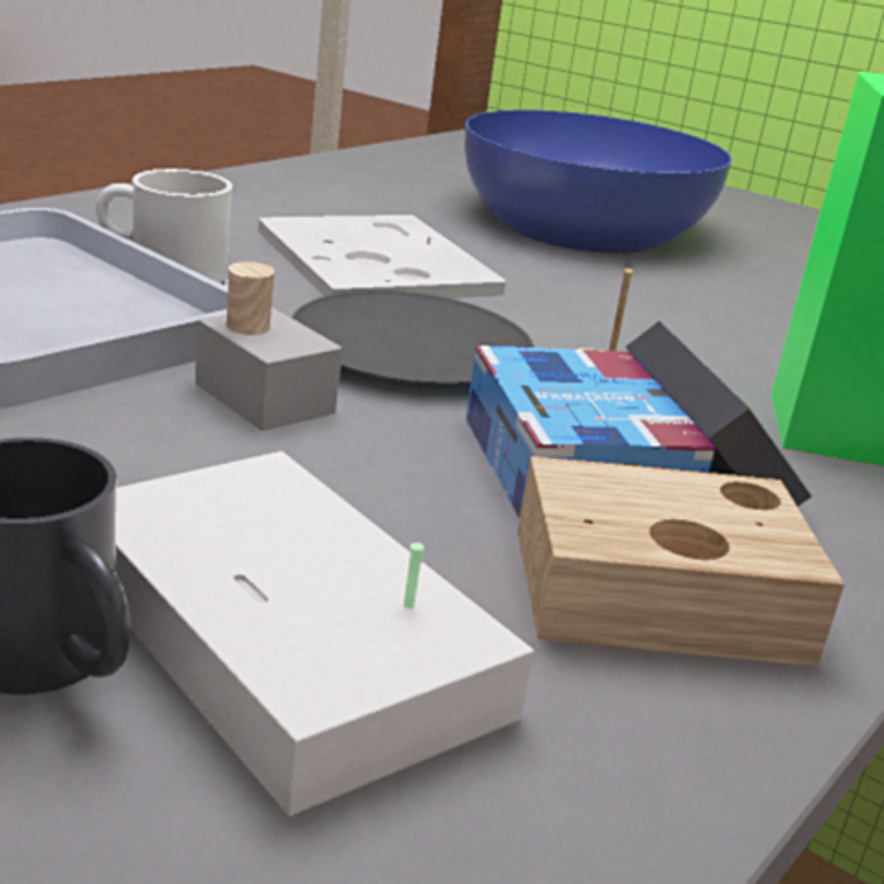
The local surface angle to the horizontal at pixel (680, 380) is 44 degrees.
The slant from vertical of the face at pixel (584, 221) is 32 degrees.
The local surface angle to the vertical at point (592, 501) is 90 degrees.
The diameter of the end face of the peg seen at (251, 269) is 1.1 inches.
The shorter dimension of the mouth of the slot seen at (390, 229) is 1.0 inches.
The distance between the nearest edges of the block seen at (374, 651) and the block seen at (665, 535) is 1.8 inches.
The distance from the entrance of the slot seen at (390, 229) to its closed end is 0.2 inches.
